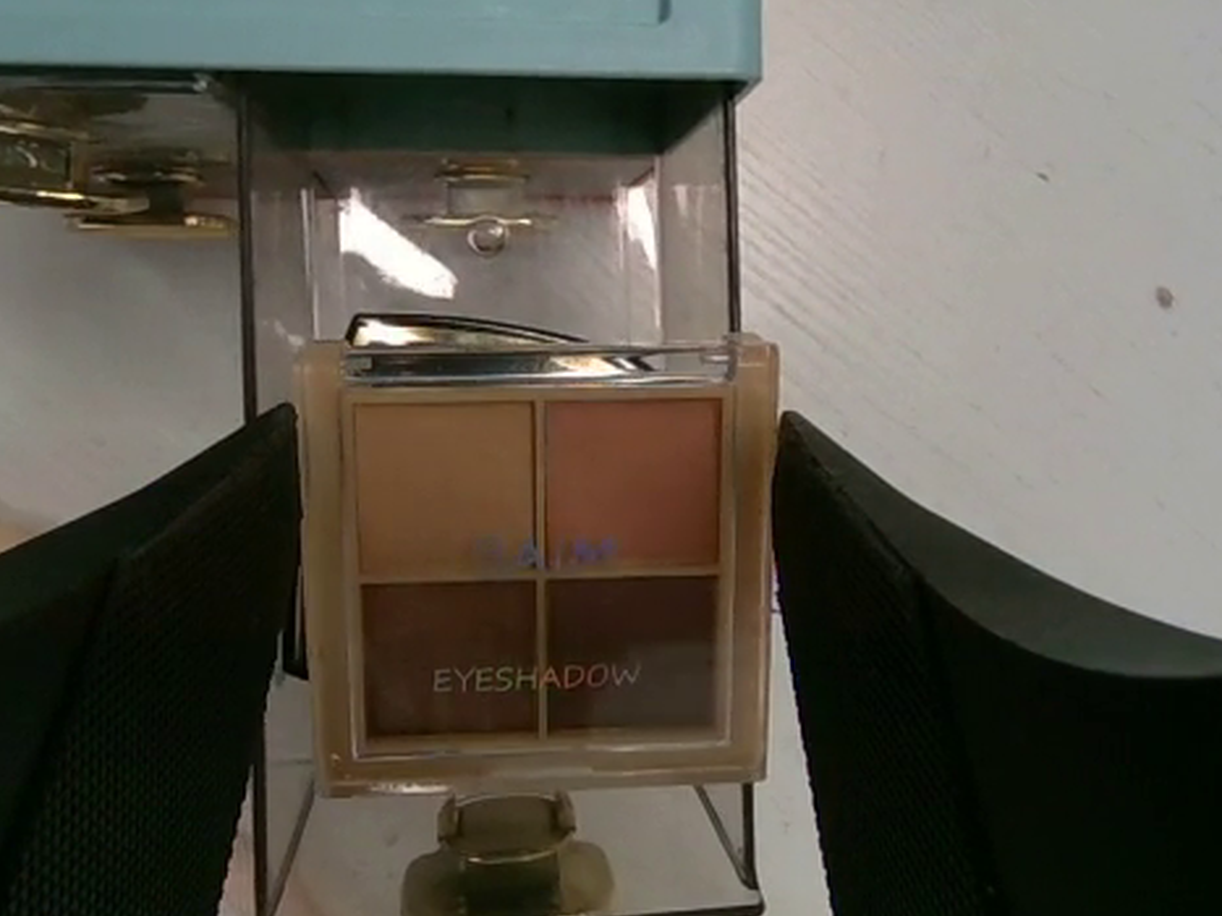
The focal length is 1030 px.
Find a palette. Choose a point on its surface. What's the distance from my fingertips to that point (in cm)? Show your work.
Where the fingertips would meet: pixel (538, 433), depth ≈ 14.9 cm
Palette: pixel (537, 579), depth ≈ 14.3 cm
Ahead = object depth - fingertip depth = 14.3 - 14.9 = -0.6 cm
Right of the fingertips ≈ 0.0 cm
Down from the fingertips ≈ 2.0 cm
Distance = sqrt(ahead^2 + right^2 + down^2) = sqrt((-0.6)^2 + 0.0^2 + 2.0^2) = 2.1 cm
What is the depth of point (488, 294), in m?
0.298
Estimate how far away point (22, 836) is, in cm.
7.2
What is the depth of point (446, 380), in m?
0.142
